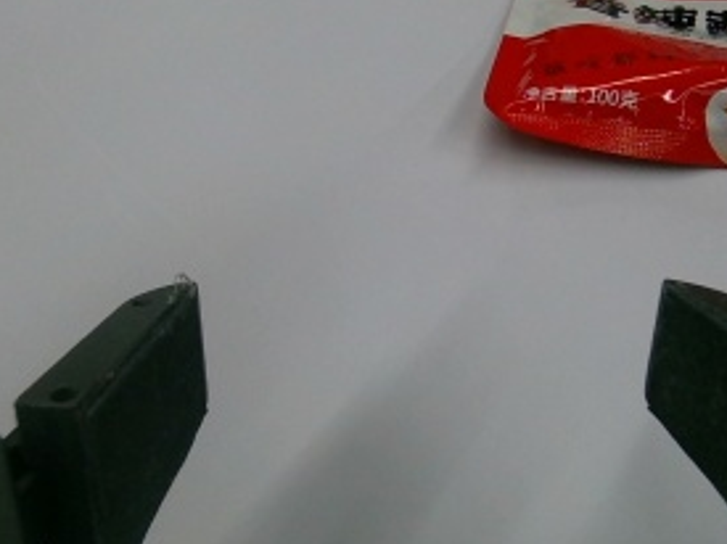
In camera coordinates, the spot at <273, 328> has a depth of 0.16 m.
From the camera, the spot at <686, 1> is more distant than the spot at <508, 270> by 0.07 m.
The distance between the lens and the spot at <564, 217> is 0.19 m.
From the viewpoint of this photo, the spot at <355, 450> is 0.14 m away.
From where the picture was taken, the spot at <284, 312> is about 0.17 m away.
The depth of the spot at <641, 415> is 0.15 m.
